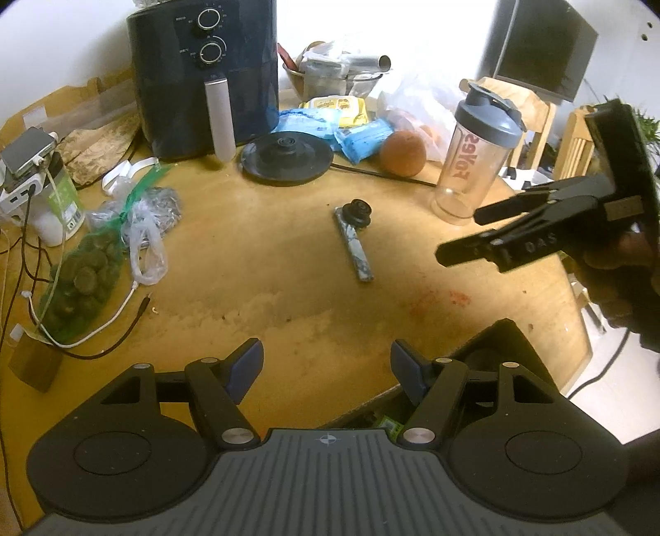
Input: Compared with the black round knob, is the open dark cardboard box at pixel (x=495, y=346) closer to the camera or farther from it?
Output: closer
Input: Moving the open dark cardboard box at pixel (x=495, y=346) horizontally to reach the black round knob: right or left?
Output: left
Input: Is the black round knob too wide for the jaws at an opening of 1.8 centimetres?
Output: yes
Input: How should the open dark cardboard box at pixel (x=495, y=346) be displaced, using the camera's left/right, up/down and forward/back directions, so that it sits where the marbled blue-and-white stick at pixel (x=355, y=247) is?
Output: left 13.0 centimetres / up 10.3 centimetres / forward 10.7 centimetres
